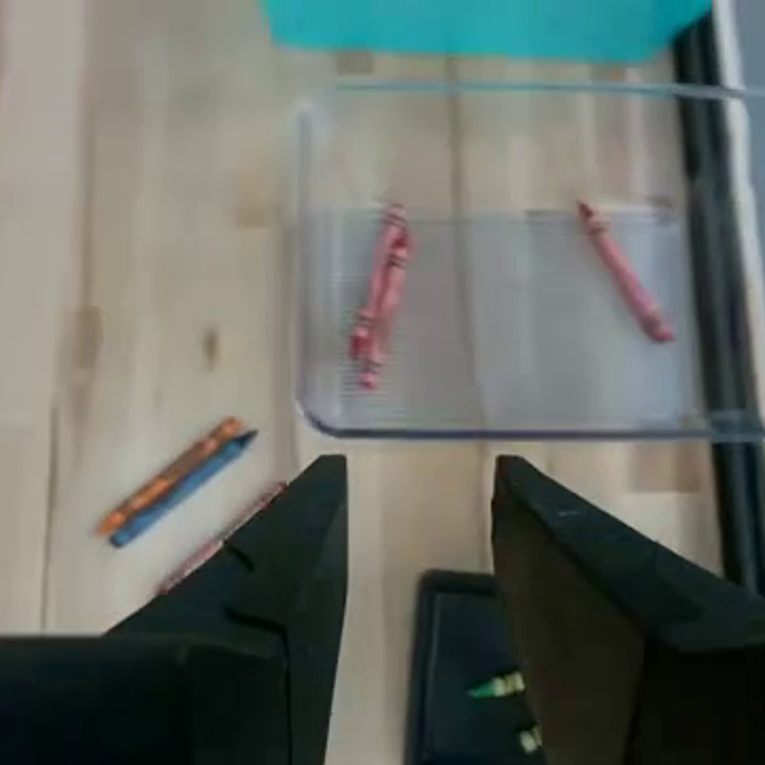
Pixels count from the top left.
Input: Dragging the teal bin at (x=591, y=30) to the right in the image: away from the centre or toward the centre?
Output: Away from the centre
Input: Does the red crayon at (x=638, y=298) fall inside the left half of the frame?
Output: No
Input: Shifting the gripper to the camera's left: is that moving closer to the red crayon?
Output: No
Input: Say someone nudges the teal bin at (x=591, y=30) straight away from the middle of the picture. Would it slide right or left?
Output: Right
